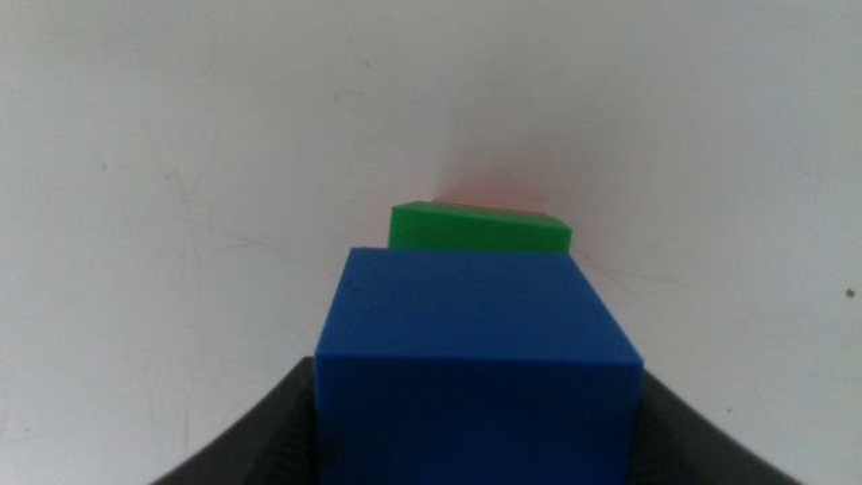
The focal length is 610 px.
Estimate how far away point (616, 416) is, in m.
0.104
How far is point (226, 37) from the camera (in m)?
0.260
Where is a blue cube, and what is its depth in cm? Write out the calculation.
Pixel: (480, 364)
Endpoints: (315, 366), (641, 366)
Apparent size = 641 − 315 = 326 px
Actual size ≈ 5.1 cm
Depth = focal length × actual size / apparent size = 610 × 5.1 / 326 = 9.5 cm
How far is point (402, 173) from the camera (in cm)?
25.8
